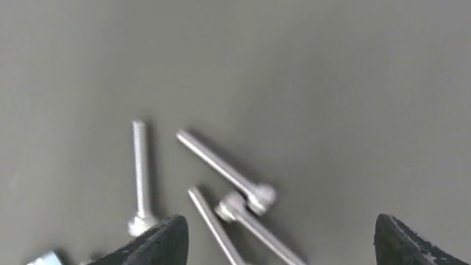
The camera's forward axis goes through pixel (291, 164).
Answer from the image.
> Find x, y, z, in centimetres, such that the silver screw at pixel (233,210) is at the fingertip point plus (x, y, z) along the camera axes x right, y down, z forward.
(-2.1, 0.0, 5.0)
